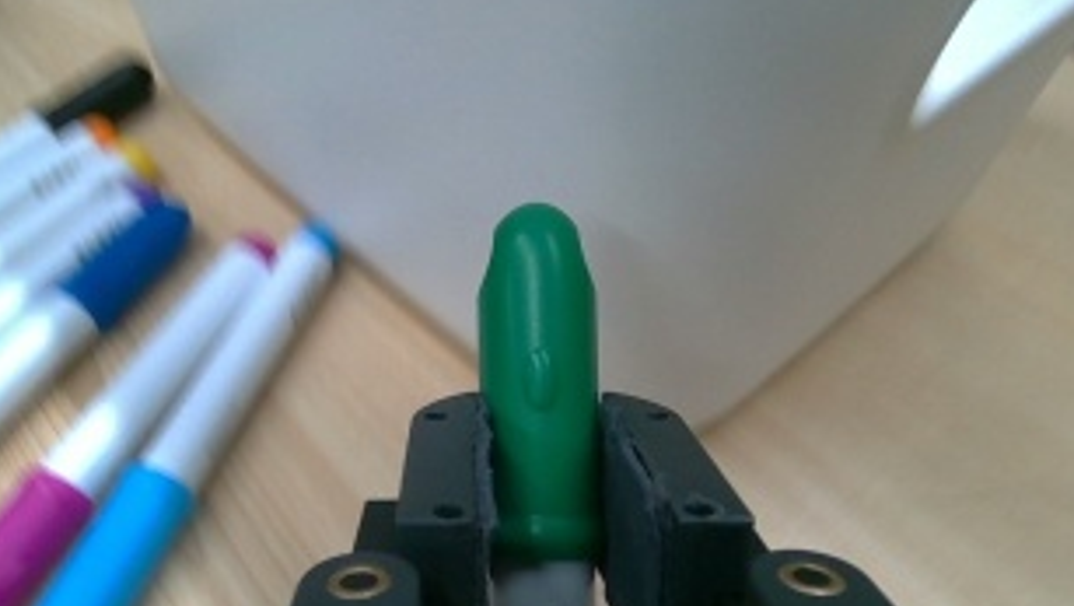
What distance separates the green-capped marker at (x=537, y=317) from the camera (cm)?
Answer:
Close to 10 cm.
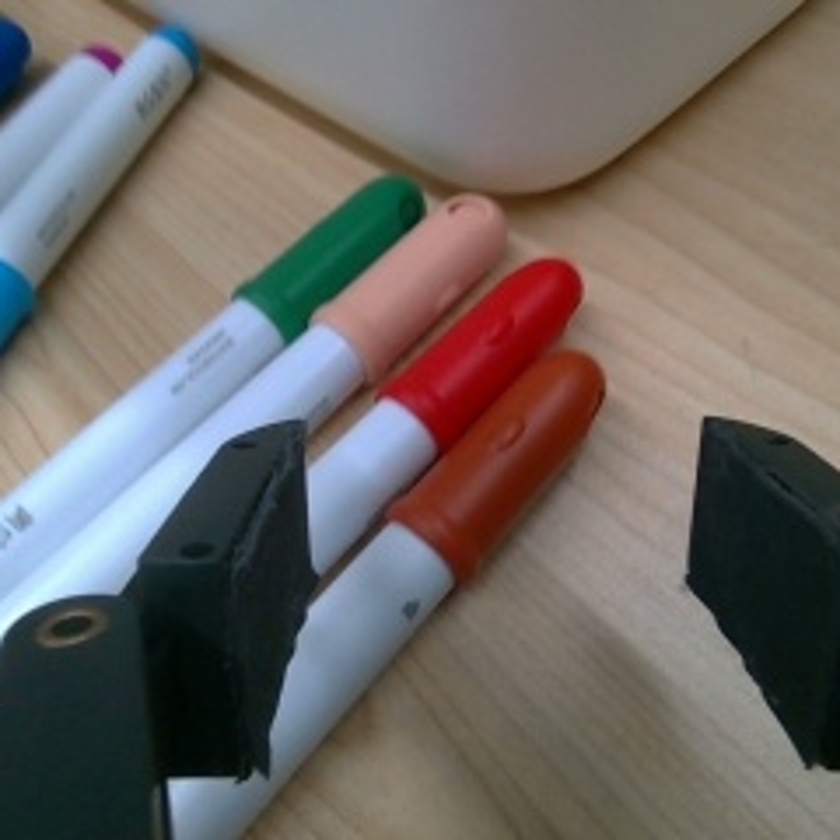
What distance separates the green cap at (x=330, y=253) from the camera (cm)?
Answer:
Close to 15 cm.
